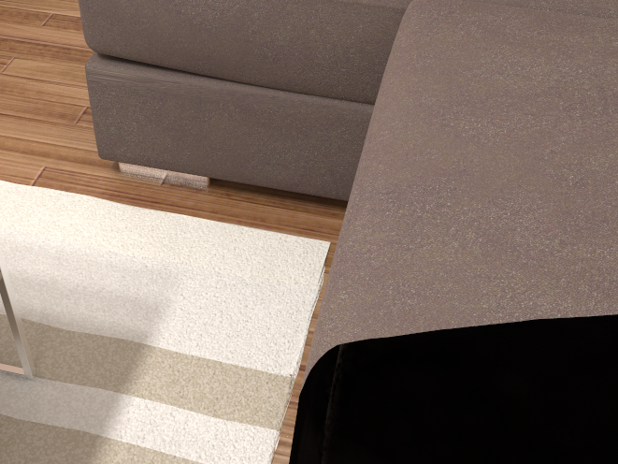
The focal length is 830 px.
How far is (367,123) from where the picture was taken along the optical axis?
5.47 feet

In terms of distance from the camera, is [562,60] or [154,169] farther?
[154,169]

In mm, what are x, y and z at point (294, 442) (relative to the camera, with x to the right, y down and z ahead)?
(-16, 234, 913)

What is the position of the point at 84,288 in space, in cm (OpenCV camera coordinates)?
(-45, 11, 164)

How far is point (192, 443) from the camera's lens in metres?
1.39

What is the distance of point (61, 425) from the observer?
1.40 metres

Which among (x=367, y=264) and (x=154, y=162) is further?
(x=154, y=162)

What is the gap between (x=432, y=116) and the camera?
1.16m

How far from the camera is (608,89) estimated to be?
47.6 inches

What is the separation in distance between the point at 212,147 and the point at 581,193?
0.94 metres

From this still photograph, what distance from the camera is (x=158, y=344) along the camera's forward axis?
154 cm

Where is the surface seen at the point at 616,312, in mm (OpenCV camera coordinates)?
(321, 85, 887)

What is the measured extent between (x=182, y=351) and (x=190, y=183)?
0.50m

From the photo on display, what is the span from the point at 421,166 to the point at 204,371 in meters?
0.64

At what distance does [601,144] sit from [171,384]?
0.83 m

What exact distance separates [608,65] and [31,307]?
1.11m

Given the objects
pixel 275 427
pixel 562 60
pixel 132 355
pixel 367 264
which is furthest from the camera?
pixel 132 355

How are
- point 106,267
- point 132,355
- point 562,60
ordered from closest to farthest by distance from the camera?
point 562,60
point 132,355
point 106,267

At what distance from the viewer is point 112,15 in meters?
1.61

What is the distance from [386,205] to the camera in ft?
3.36

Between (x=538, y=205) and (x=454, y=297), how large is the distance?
0.61 ft

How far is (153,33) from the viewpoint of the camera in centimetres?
162
